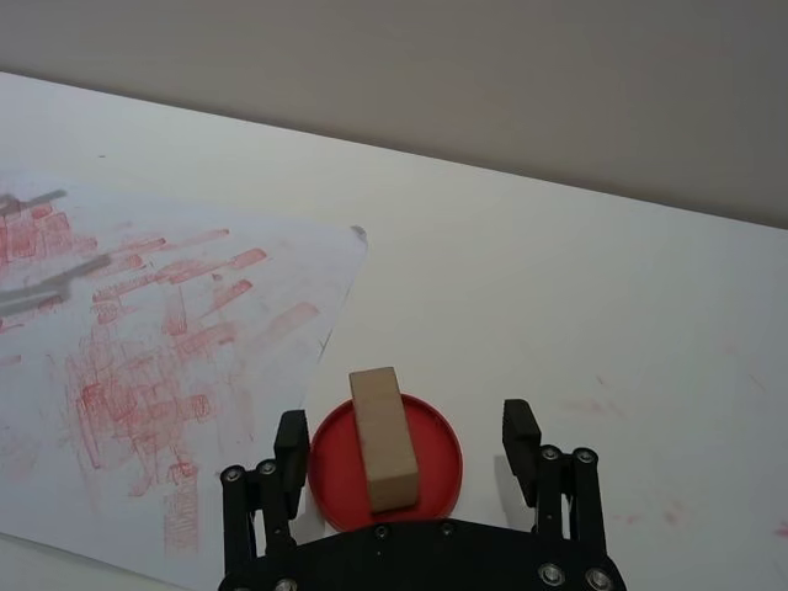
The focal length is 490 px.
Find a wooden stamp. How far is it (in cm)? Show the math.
Pixel: (383, 436)
Opposite edges: (374, 369), (397, 509)
Size in the image = sqrt((397 - 374)^2 + (509 - 369)^2) = 142 px
True size ≈ 5.3 cm
Depth = focal length * true size / size in the image = 490 * 5.3 / 142 = 18.3 cm
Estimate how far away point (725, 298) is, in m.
0.280
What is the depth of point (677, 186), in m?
0.328
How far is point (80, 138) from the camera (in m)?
0.377
